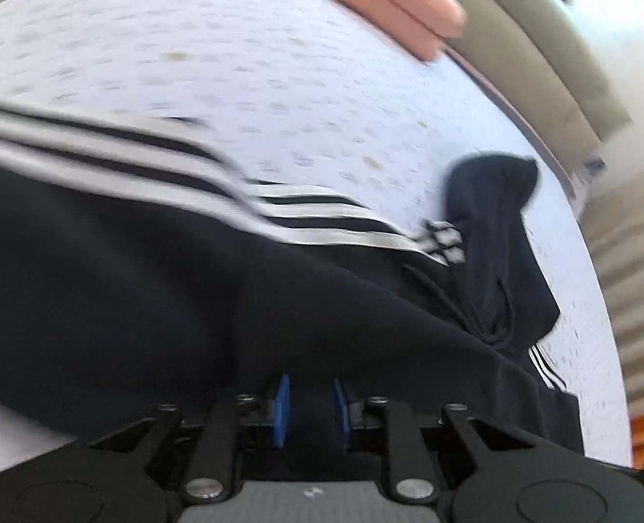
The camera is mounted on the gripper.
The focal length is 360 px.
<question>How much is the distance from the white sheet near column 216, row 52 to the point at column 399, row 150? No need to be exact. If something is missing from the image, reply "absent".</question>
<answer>9 in.</answer>
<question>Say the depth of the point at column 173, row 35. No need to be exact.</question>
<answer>11 in.</answer>
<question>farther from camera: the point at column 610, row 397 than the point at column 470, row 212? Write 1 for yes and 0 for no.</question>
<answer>1</answer>
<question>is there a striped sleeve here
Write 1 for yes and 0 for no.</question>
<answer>1</answer>
